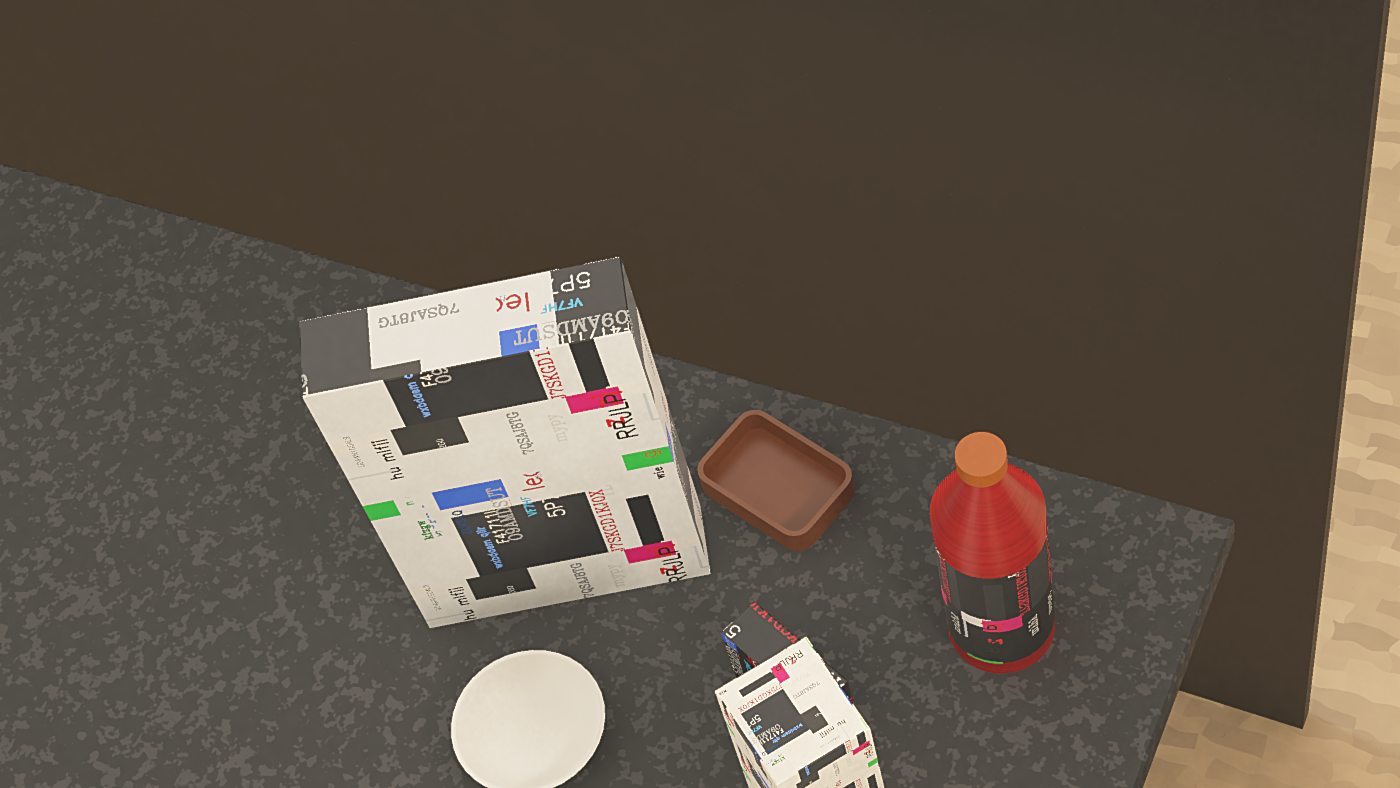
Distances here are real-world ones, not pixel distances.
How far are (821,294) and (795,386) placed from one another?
7.11 inches

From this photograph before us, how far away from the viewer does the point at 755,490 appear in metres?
1.705

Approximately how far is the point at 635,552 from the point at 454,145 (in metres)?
0.661

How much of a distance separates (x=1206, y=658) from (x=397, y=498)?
112.9 centimetres

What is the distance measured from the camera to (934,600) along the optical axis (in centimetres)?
164.2

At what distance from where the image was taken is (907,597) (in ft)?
5.401

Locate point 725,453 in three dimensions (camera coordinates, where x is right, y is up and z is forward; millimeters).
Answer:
(18, -41, 1720)

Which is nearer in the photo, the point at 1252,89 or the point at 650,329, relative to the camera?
the point at 1252,89

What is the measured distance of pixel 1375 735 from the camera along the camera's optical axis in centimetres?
245.2

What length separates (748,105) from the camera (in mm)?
1943

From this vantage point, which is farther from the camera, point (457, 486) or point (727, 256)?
point (727, 256)

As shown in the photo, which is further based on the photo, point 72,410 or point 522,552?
point 72,410

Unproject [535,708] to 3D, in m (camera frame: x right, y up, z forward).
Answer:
(-0.109, -0.208, 1.641)

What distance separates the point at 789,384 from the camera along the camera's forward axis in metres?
2.305

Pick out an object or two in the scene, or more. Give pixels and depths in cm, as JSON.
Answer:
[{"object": "bottle", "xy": [993, 558], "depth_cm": 147.6}, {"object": "bowl", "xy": [528, 721], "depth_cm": 163.7}]

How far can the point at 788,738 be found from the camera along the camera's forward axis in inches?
54.20

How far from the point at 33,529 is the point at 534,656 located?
405 mm

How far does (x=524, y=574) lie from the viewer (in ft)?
5.400
